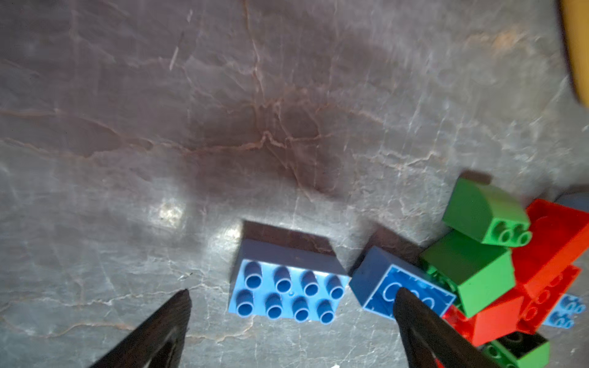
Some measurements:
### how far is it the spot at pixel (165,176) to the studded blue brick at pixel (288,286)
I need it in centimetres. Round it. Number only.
8

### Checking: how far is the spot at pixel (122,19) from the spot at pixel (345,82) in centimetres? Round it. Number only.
10

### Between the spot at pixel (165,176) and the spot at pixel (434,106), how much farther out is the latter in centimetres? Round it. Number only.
2

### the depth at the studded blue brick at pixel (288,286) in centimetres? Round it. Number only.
11

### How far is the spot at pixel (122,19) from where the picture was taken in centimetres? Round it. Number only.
8

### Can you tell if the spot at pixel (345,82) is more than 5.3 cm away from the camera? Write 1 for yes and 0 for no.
1

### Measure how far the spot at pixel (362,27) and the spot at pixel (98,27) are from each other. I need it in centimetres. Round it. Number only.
12

